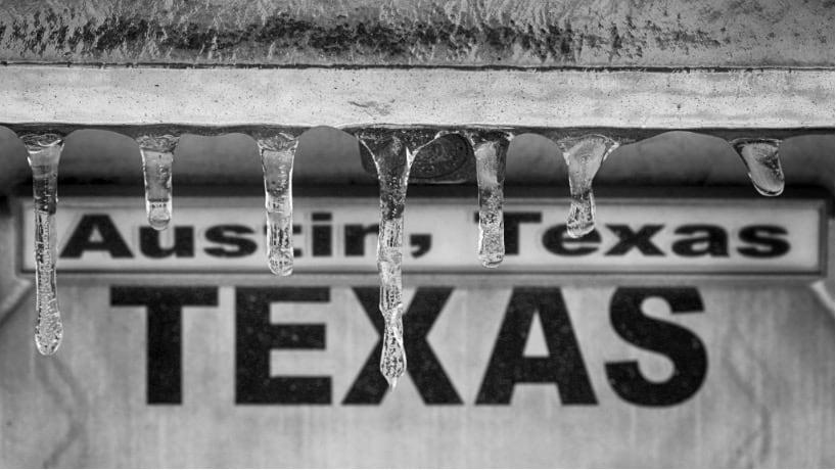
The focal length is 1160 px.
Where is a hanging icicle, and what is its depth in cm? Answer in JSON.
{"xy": [391, 246], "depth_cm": 15.9}
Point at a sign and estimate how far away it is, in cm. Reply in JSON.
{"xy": [445, 240], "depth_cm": 20.7}
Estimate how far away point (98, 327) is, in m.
0.210
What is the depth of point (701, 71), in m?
0.144
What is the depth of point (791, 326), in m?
0.211
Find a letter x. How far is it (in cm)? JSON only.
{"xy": [413, 346], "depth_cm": 21.0}
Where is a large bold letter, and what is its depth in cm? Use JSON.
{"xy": [537, 367], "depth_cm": 21.1}
